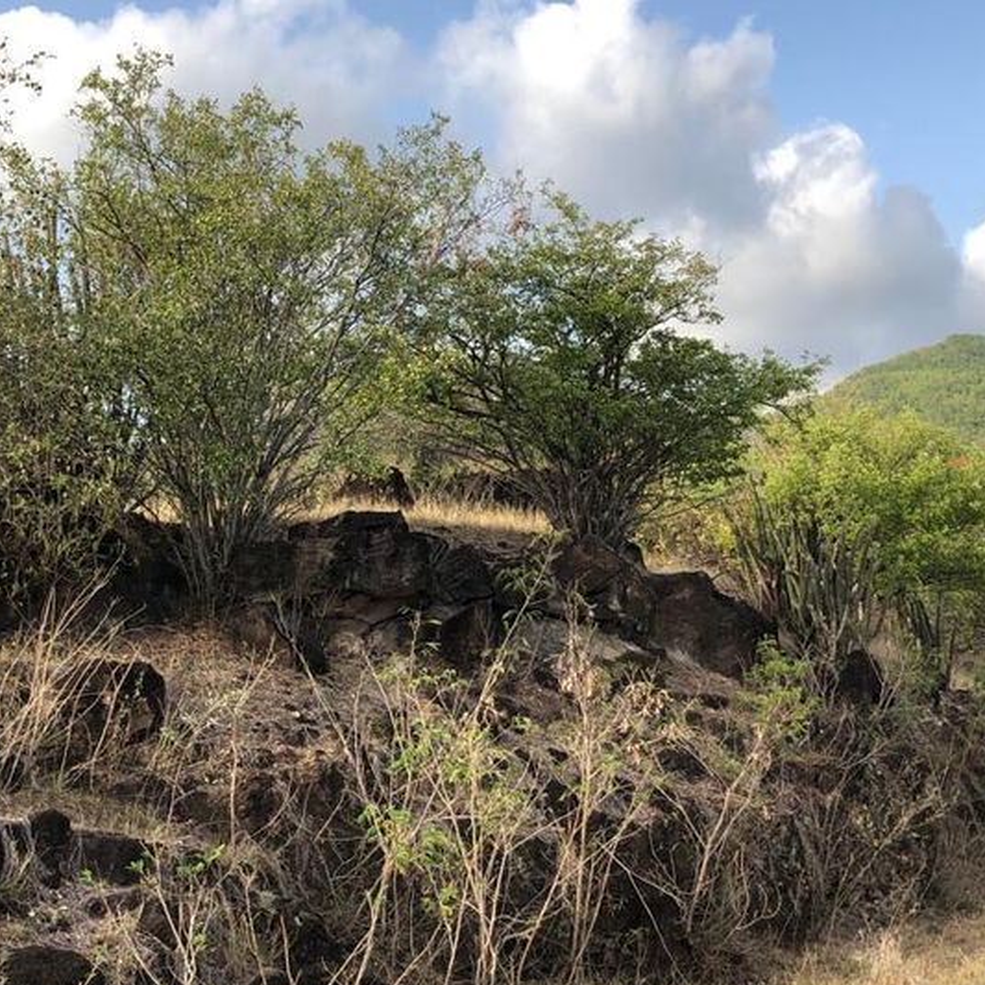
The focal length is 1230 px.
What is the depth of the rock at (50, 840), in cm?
652.7
